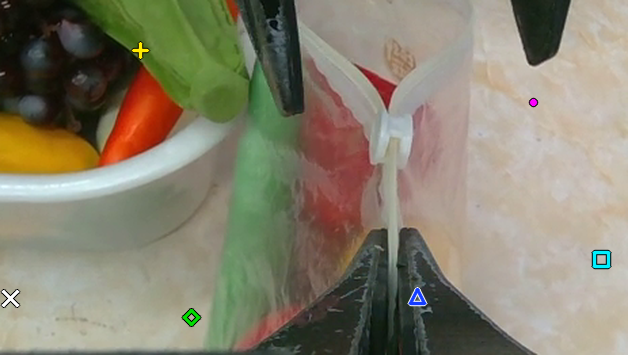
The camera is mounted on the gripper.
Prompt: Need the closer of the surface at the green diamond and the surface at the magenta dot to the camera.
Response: The surface at the green diamond and the surface at the magenta dot differ in depth, and the closer of them is the surface at the green diamond.

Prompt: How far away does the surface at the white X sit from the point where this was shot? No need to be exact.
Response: The surface at the white X sits 380 millimeters from the camera.

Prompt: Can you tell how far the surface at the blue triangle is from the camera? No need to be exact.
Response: Measured from the camera, the surface at the blue triangle is 100 millimeters away.

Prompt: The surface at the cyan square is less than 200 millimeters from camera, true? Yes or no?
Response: no

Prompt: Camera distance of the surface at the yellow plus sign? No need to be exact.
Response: Measured from the camera, the surface at the yellow plus sign is 289 millimeters away.

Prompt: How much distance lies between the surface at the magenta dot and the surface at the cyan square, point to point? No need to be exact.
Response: The estimated distance from the surface at the cyan square to the surface at the magenta dot is 149 millimeters.

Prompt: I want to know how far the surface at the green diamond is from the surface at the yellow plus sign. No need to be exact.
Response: The vector from the surface at the green diamond to the surface at the yellow plus sign has a length of 175 millimeters.

